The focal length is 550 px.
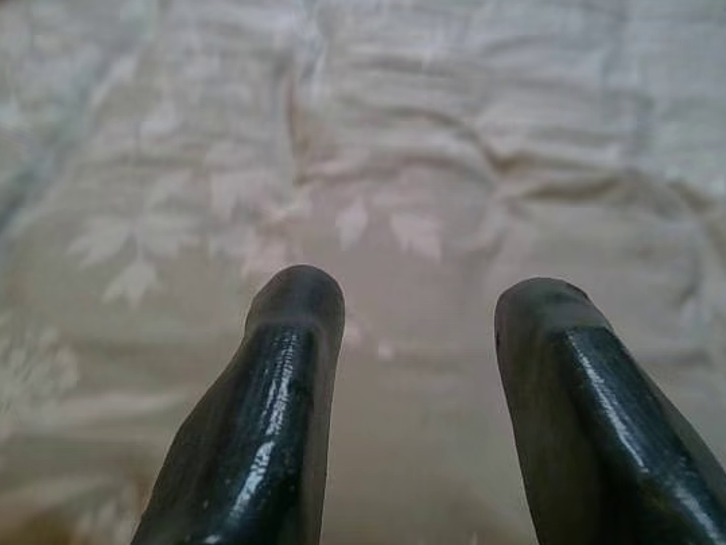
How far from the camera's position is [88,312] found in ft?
0.977

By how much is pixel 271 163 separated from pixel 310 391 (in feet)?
1.055

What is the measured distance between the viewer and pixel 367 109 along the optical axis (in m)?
0.407

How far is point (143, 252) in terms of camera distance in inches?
12.67

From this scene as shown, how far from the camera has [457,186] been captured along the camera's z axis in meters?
0.367

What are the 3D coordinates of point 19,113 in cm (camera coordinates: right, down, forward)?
(-23.9, -11.0, 37.9)

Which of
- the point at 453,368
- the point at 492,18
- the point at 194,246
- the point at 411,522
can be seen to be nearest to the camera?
the point at 411,522

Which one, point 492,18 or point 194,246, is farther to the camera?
point 492,18

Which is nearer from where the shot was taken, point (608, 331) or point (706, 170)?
point (608, 331)

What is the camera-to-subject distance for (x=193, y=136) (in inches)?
14.94

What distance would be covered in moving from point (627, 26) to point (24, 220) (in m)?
0.522

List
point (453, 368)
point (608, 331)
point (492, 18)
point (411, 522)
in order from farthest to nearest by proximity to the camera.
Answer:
point (492, 18)
point (453, 368)
point (411, 522)
point (608, 331)

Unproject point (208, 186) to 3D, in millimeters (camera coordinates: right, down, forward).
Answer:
(-101, -56, 354)

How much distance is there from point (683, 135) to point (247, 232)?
13.43 inches

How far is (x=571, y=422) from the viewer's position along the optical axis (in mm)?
66

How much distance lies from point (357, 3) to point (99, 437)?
1.359 ft

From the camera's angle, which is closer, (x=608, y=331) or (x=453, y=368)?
(x=608, y=331)

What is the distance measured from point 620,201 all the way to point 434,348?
0.591ft

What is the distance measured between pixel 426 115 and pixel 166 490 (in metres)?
0.382

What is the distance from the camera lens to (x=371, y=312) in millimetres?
307

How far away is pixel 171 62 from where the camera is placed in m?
0.424

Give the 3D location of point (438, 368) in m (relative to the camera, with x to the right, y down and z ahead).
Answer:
(0.040, 0.052, 0.290)

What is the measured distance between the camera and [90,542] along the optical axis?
0.250 m
